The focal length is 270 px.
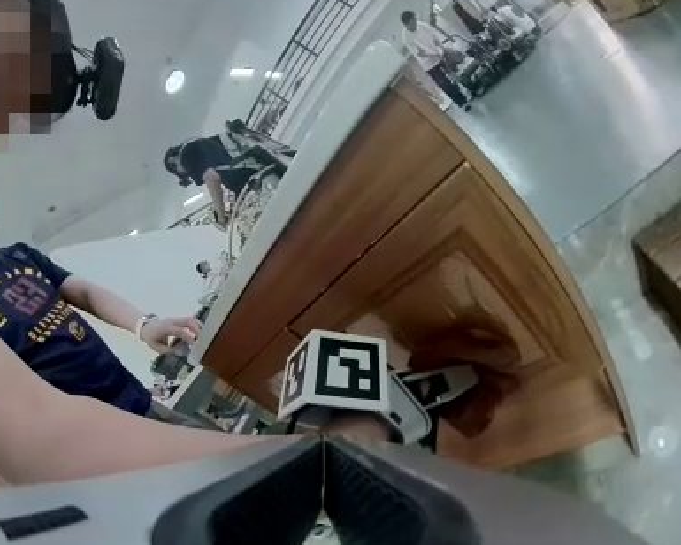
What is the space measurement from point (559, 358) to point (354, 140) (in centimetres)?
30.1

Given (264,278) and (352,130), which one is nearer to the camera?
(352,130)

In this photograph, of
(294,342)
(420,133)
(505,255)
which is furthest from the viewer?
(294,342)

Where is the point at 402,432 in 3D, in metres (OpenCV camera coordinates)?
(0.050, 0.123, 0.183)

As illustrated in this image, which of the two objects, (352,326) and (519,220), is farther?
(352,326)

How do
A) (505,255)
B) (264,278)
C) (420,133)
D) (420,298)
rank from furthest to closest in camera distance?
1. (264,278)
2. (420,298)
3. (505,255)
4. (420,133)

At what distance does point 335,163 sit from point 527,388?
12.88 inches

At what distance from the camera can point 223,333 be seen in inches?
15.68

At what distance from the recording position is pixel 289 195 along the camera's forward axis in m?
0.232

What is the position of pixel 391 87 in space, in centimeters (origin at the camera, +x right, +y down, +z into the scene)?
(3.6, -12.6, 16.6)

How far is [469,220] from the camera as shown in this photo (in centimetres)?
20.4

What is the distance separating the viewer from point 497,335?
257 millimetres

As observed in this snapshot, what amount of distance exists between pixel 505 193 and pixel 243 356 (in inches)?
16.86

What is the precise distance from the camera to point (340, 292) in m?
0.284

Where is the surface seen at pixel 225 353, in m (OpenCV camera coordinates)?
(-0.205, 0.141, 0.435)

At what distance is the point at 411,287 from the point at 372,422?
13.0 centimetres

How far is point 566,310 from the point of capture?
213 millimetres

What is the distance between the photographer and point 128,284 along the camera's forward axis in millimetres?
3286

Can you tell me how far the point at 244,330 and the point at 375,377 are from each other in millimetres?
245

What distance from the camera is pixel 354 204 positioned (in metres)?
0.225

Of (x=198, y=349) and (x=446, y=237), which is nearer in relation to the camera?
(x=446, y=237)

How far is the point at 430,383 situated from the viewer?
23.0cm

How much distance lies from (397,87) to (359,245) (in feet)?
0.427
